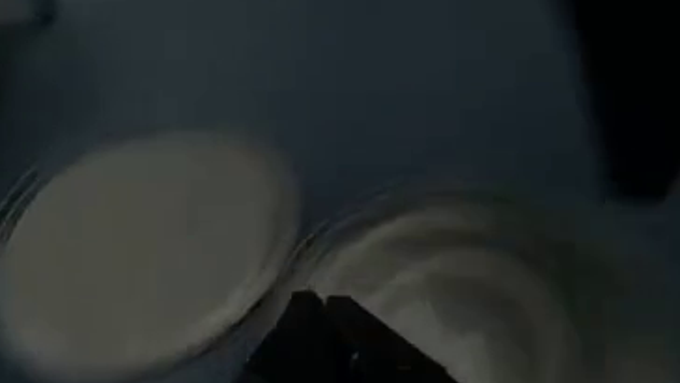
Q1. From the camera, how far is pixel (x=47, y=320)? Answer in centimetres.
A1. 13.5 cm.

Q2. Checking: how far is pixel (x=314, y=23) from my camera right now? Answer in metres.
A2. The camera is 0.268 m from pixel (x=314, y=23).

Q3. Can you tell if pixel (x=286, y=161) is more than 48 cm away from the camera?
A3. Nope.

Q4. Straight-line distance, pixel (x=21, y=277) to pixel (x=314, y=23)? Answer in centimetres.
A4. The distance is about 17.1 cm.

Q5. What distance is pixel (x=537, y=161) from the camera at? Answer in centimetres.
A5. That's 20.4 cm.

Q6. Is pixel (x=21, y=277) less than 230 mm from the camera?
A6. Yep.

